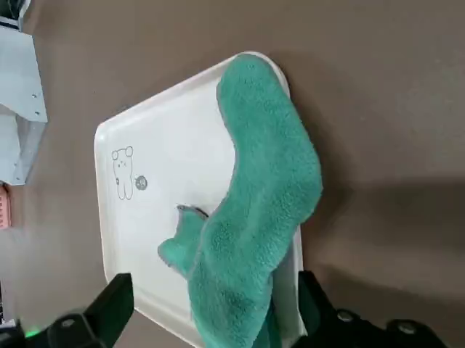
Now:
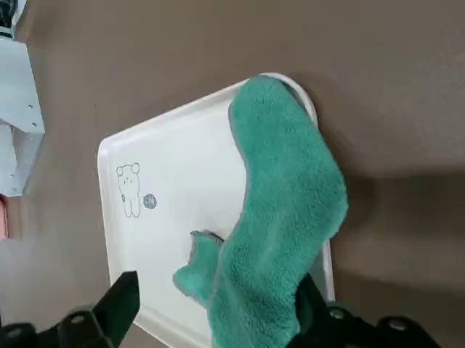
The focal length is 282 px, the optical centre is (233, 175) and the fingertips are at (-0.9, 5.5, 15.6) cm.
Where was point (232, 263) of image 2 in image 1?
[213, 238]
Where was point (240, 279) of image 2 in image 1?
[220, 253]
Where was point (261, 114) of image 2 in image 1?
[244, 94]
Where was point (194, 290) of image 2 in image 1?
[177, 261]
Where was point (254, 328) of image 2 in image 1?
[227, 299]
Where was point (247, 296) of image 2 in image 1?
[224, 269]
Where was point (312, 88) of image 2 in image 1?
[288, 67]
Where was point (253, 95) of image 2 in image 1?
[237, 74]
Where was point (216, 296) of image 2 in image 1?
[197, 268]
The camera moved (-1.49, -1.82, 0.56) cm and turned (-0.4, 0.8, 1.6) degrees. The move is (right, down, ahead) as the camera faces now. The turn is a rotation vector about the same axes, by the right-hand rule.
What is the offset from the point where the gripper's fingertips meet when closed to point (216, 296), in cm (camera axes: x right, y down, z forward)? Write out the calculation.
Match in image 1: (197, 268)
Lens distortion: small
Corrected for the turn = (197, 268) rotated by (0.4, -0.8, -1.6) degrees = (196, 267)
Shift in y = 267 − 296 = -29 px
Pixels from centre = 267 − 175 = 92 px
Depth = (focal length × move down − pixels from centre × move ahead) ÷ shift = (282 × (-1.82) − 92 × 0.56) ÷ (-29) = (-513.24 − 51.52) ÷ (-29) = -564.76 ÷ (-29) = 19.5 cm
Right of the camera = (x − centre x) × depth ÷ focal length = (216 − 233) × 19.5 ÷ 282 = -1.2 cm
Down from the camera = (y − centre y) × depth ÷ focal length = (296 − 175) × 19.5 ÷ 282 = 8.4 cm
From the fingertips = (right, down, depth) − fingertips = (-1.2, 8.4, 19.5) − (-0.9, 5.5, 15.6) = (-0.3, 2.9, 3.9) cm
Between the fingers? no
